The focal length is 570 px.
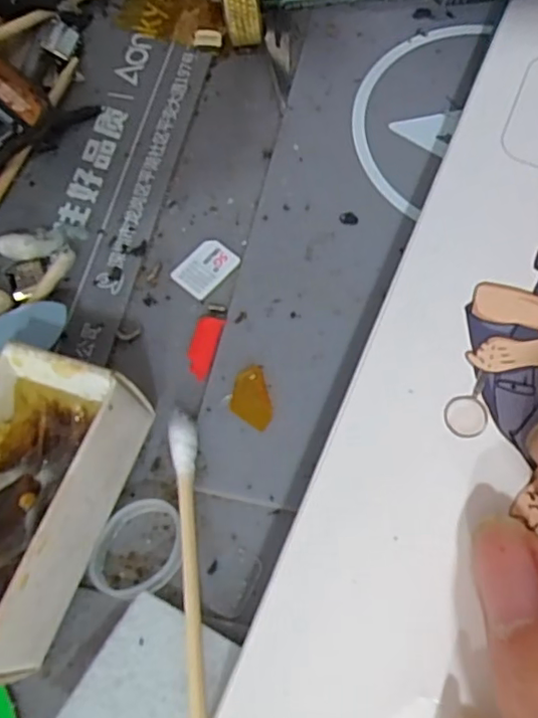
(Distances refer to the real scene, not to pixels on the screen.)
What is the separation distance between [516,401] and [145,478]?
2.70 inches

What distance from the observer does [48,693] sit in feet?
0.29

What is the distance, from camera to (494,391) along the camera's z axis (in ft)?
0.33

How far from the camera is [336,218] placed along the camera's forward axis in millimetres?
123

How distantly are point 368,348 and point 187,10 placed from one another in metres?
0.10

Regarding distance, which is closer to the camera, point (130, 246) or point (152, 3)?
point (130, 246)

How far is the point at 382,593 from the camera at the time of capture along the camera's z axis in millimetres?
87

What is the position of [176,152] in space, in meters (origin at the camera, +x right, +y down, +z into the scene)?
(-0.020, -0.046, 0.133)

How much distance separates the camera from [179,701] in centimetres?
8.4

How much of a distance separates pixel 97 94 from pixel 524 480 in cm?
12.6

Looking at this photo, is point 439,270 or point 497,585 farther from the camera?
point 439,270

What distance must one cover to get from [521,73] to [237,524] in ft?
0.37

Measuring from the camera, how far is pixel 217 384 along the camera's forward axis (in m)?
0.11

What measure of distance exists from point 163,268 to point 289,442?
0.151ft

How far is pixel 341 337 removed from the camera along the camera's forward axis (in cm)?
11.2

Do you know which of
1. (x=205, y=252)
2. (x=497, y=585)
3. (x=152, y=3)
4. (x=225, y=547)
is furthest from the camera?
(x=152, y=3)

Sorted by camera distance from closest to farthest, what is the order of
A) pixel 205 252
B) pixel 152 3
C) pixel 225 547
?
pixel 225 547
pixel 205 252
pixel 152 3

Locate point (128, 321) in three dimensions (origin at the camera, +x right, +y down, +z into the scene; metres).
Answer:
(-0.028, -0.007, 0.117)

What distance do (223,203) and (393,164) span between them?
3.9cm

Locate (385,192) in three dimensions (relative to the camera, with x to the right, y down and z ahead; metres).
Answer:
(0.025, -0.036, 0.125)

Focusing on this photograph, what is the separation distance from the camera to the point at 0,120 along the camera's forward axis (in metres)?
0.12

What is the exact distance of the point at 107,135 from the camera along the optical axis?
5.32 inches

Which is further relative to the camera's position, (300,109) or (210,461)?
(300,109)
